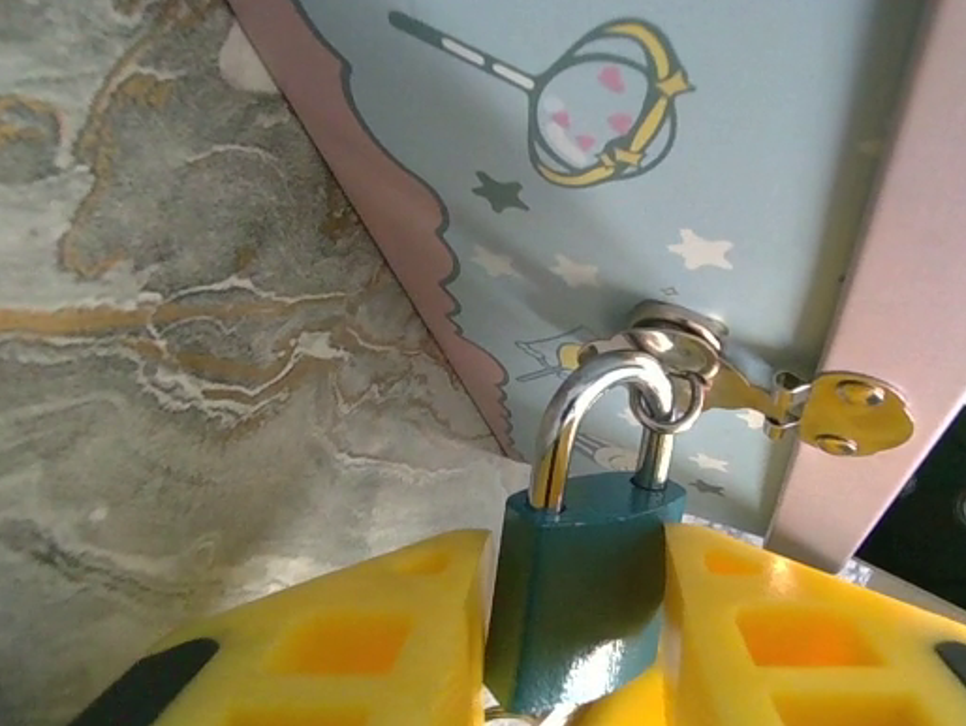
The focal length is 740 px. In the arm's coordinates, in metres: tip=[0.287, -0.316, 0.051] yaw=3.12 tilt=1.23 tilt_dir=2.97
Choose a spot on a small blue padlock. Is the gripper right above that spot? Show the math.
Small blue padlock: at (579, 591)
Spot straight below the gripper: (572, 568)
Offset right in the image ≈ -0.005 m
Offset up in the image ≈ 0.004 m
Image right, in the arm's axes = (cos(yaw), sin(yaw)) = (cos(3.12), sin(3.12)) = (-1.000, 0.022)
Image up, in the arm's axes = (-sin(yaw), cos(yaw)) = (-0.022, -1.000)
Move = offset right × image right + offset up × image up = -0.005 × (-1.000, 0.022) + 0.004 × (-0.022, -1.000) = (0.005, -0.004) m
New position = tip + move = (0.287, -0.316) + (0.005, -0.004) = (0.292, -0.320) m
Distance to move = √(0.005² + (-0.004)²) = 0.006 m
Lined up (within 0.02 m)? 0.006 < 0.02, so yes
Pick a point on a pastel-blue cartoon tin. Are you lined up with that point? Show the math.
Pastel-blue cartoon tin: at (703, 47)
Spot straight below the gripper: (572, 568)
Offset right in the image ≈ 0.000 m
Offset up in the image ≈ 0.065 m
Image right, in the arm's axes = (cos(yaw), sin(yaw)) = (cos(3.12), sin(3.12)) = (-1.000, 0.022)
Image up, in the arm's axes = (-sin(yaw), cos(yaw)) = (-0.022, -1.000)
Move = offset right × image right + offset up × image up = 0.000 × (-1.000, 0.022) + 0.065 × (-0.022, -1.000) = (-0.001, -0.065) m
New position = tip + move = (0.287, -0.316) + (-0.001, -0.065) = (0.286, -0.381) m
Distance to move = √((-0.001)² + (-0.065)²) = 0.065 m
Lined up (within 0.02 m)? 0.065 ≥ 0.02, so no
